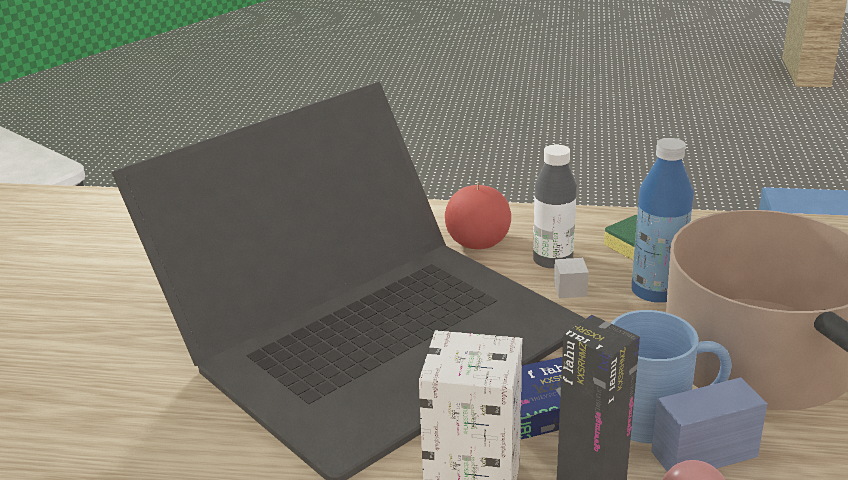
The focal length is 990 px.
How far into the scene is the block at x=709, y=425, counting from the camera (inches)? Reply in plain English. Depth: 34.0 inches.
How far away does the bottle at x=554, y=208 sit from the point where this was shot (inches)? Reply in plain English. It's about 45.7 inches away.
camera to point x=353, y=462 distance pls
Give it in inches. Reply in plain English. Roughly 35.4 inches from the viewpoint.
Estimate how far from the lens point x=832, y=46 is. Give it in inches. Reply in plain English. The depth is 134.2 inches.
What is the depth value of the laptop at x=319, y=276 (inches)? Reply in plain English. I'd estimate 44.5 inches.
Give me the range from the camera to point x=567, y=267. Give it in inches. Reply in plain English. Roughly 44.9 inches from the viewpoint.
